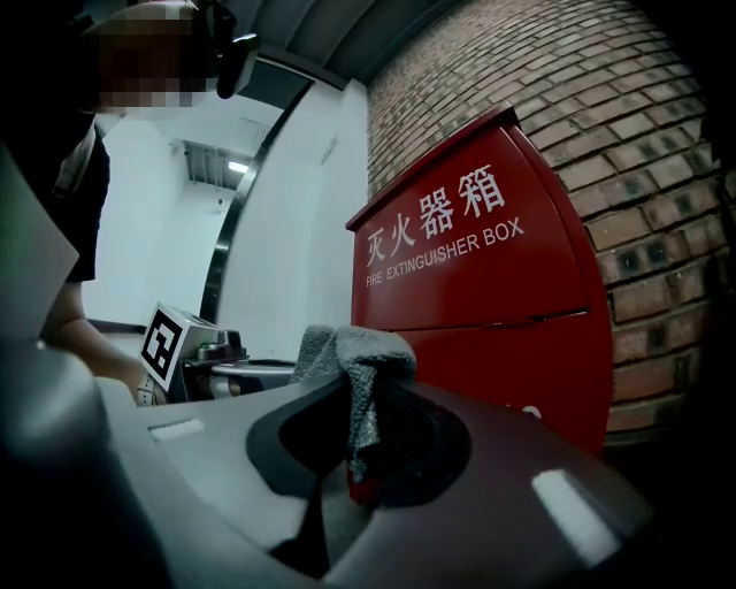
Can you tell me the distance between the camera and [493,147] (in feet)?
0.47

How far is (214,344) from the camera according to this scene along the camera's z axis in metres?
0.14

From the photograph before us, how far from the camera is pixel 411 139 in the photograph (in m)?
0.55

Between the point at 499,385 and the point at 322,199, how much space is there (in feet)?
2.89

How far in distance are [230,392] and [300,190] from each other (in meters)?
0.85

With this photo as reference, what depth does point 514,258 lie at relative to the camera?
0.13m

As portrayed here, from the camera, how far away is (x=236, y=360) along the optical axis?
156mm

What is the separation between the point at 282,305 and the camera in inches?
24.14

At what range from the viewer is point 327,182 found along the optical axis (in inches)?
30.69

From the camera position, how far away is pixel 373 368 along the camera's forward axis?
95 mm

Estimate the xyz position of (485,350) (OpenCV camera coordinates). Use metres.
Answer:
(0.111, 0.057, 0.137)

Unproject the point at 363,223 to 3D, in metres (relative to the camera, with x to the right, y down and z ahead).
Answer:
(-0.003, -0.135, 0.346)

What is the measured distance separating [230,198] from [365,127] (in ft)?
9.17

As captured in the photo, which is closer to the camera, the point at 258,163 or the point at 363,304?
the point at 363,304

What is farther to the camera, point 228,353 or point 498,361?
point 228,353

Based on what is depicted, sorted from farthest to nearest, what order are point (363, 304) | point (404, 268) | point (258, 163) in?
point (258, 163), point (363, 304), point (404, 268)

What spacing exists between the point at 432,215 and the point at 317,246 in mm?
558

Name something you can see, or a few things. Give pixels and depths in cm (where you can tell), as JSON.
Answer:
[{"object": "cloth", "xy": [352, 352]}, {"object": "fire extinguisher box", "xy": [493, 276], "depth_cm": 14.2}, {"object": "brick wall", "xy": [597, 69]}]
